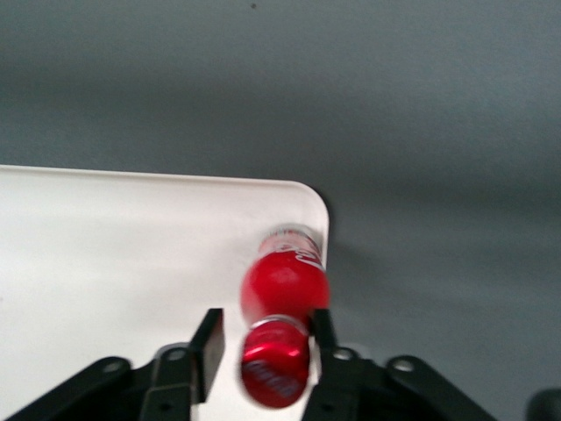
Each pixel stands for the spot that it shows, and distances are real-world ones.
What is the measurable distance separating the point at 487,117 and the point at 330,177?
14.7 centimetres

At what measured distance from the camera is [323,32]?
0.297 metres

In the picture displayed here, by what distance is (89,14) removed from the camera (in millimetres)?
305

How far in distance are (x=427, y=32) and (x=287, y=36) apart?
12.2 cm

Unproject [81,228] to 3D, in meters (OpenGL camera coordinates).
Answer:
(-0.188, -0.016, -0.311)

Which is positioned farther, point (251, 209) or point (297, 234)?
point (251, 209)

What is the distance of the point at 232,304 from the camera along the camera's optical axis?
1.005 feet

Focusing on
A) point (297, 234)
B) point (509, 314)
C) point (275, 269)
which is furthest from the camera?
point (509, 314)

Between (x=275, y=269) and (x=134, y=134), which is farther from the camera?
(x=134, y=134)

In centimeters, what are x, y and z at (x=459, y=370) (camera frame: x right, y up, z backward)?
(15.8, -14.4, -30.1)

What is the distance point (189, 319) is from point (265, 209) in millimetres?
123

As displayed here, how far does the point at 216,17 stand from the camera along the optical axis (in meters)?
0.300

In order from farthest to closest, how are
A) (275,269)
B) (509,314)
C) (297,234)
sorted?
(509,314) → (297,234) → (275,269)

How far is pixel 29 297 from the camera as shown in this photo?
12.42 inches

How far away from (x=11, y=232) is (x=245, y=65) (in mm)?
268

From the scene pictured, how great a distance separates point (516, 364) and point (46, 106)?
19.20 inches

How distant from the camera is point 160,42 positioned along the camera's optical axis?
0.993ft

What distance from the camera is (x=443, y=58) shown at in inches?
11.54

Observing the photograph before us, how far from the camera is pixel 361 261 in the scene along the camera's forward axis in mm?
301

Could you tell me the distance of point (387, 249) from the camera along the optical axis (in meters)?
0.300

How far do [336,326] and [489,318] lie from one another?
5.38 inches

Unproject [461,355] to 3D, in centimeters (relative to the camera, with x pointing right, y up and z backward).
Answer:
(15.9, -13.0, -30.0)

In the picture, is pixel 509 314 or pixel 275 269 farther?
pixel 509 314
